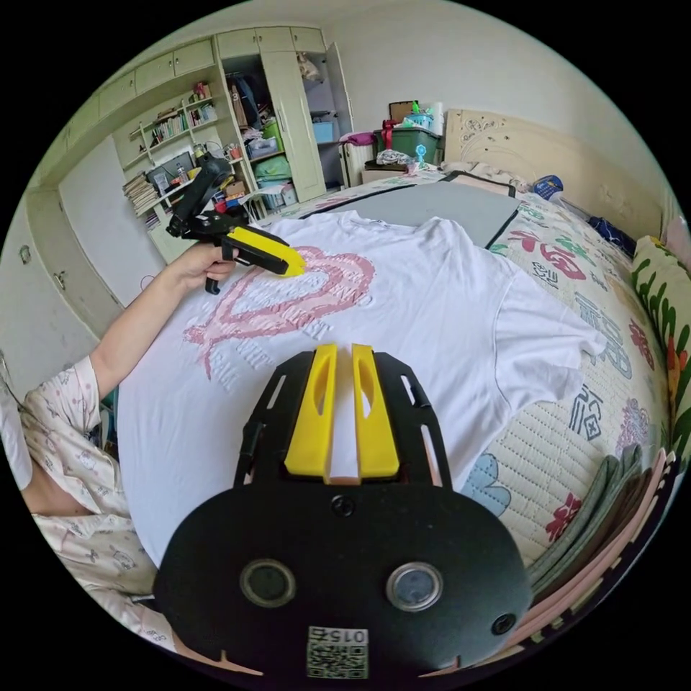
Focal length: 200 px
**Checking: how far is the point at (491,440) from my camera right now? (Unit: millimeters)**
208 mm

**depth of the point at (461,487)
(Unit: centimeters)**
18.4 cm

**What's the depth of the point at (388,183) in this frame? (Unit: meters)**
1.258 m

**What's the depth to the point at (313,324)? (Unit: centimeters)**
34.5 cm

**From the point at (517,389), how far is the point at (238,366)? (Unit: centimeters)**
45.1 cm

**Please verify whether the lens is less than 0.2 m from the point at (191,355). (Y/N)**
N

